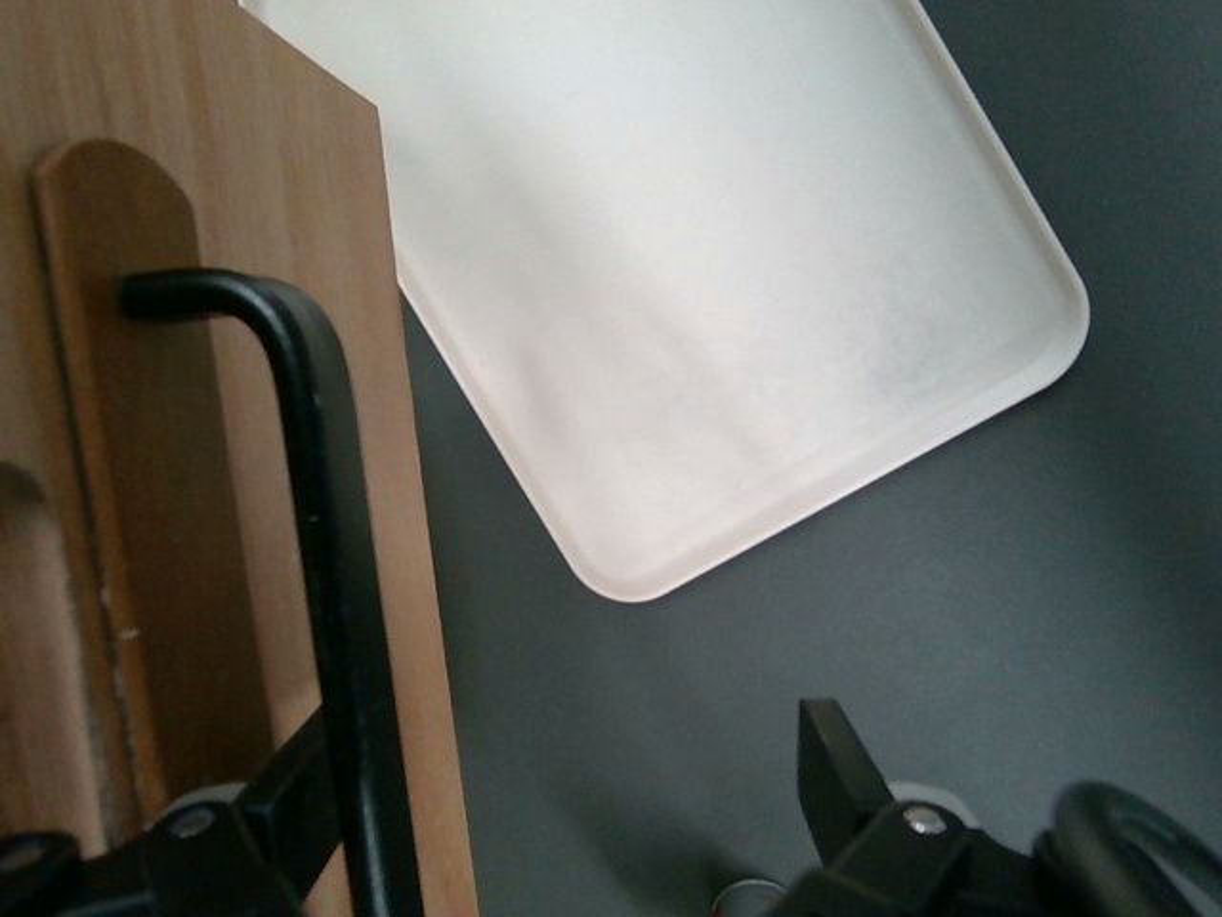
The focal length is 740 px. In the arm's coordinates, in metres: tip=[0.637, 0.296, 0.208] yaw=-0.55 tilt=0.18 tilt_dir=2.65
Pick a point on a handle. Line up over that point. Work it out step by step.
Handle: pixel (335, 497)
Spot straight below the gripper: (679, 503)
Gap right in the picture ≈ -0.025 m
Gap up in the picture ≈ 0.055 m
Picture right, in the arm's axes = (cos(yaw), sin(yaw)) = (cos(-0.55), sin(-0.55)) = (0.853, -0.523)
Picture up, in the arm's axes = (-sin(yaw), cos(yaw)) = (0.523, 0.853)
Move = gap right × picture right + gap up × picture up = -0.025 × (0.853, -0.523) + 0.055 × (0.523, 0.853) = (0.007, 0.060) m
Target = tip + move = (0.637, 0.296) + (0.007, 0.060) = (0.644, 0.356) m
Distance to move = √(0.007² + 0.060²) = 0.060 m
Lined up to begin with (within 0.02 m)? 0.060 ≥ 0.02, so no
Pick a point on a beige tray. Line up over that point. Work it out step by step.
Beige tray: pixel (707, 287)
Spot straight below the gripper: (679, 503)
Gap right in the picture ≈ 0.015 m
Gap up in the picture ≈ 0.106 m
Picture right, in the arm's axes = (cos(yaw), sin(yaw)) = (cos(-0.55), sin(-0.55)) = (0.853, -0.523)
Picture up, in the arm's axes = (-sin(yaw), cos(yaw)) = (0.523, 0.853)
Move = gap right × picture right + gap up × picture up = 0.015 × (0.853, -0.523) + 0.106 × (0.523, 0.853) = (0.068, 0.083) m
Target = tip + move = (0.637, 0.296) + (0.068, 0.083) = (0.705, 0.379) m
Distance to move = √(0.068² + 0.083²) = 0.107 m
Lined up to begin with (within 0.02 m)? 0.107 ≥ 0.02, so no
